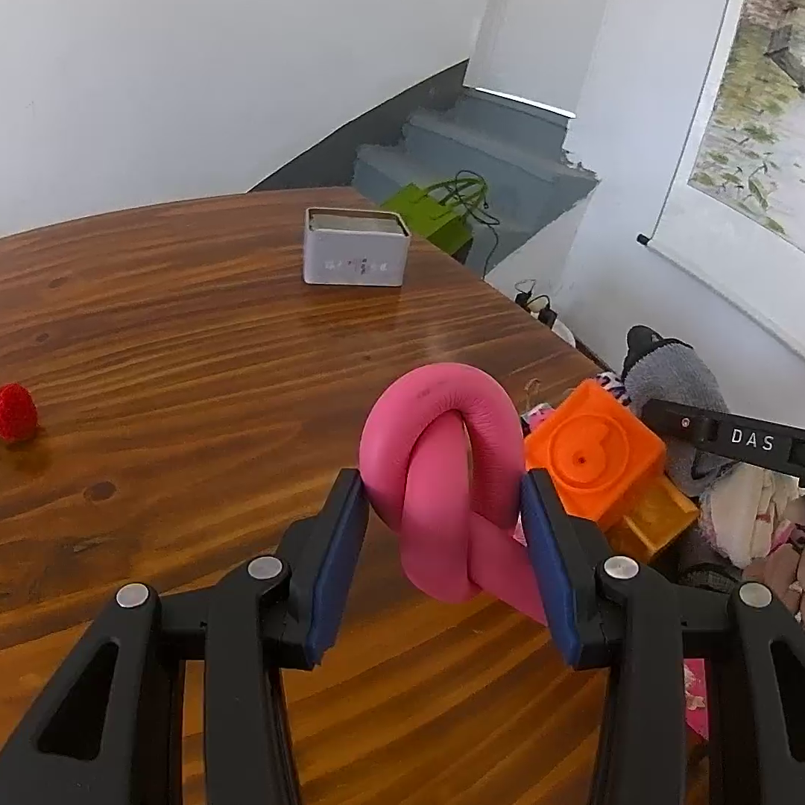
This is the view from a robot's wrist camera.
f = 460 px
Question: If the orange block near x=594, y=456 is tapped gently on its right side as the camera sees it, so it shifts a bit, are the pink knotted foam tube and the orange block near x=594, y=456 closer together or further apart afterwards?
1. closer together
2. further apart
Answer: 1. closer together

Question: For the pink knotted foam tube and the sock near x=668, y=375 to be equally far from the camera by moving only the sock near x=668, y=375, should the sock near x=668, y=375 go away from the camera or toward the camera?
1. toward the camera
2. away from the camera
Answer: 1. toward the camera

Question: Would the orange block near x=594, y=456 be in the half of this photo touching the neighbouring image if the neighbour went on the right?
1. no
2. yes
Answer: 2. yes

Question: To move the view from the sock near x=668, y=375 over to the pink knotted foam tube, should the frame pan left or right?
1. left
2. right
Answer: 1. left

